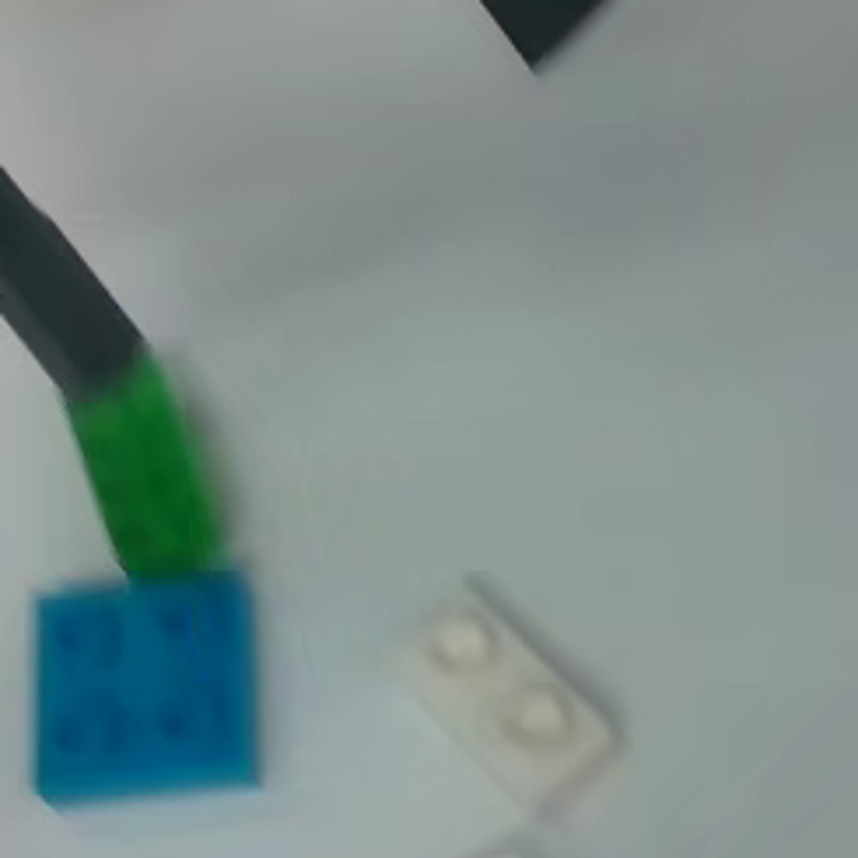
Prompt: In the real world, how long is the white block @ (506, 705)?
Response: 3.2 cm.

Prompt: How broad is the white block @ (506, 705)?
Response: 1.6 cm.

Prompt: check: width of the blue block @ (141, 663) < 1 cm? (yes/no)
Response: No.

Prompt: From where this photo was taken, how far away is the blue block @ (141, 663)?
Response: 30.2 cm.

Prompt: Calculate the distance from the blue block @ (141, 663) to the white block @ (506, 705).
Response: 5.3 cm.

